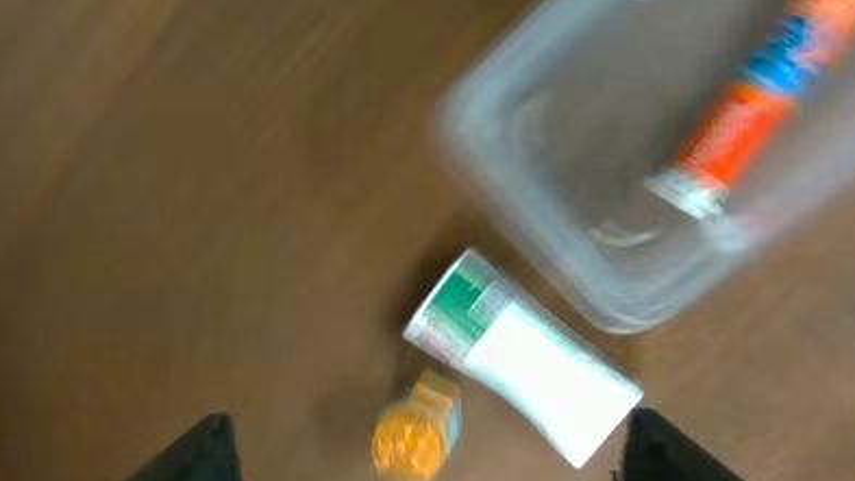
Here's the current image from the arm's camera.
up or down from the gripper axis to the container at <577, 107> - down
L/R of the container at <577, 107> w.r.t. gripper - right
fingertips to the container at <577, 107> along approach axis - 30 cm
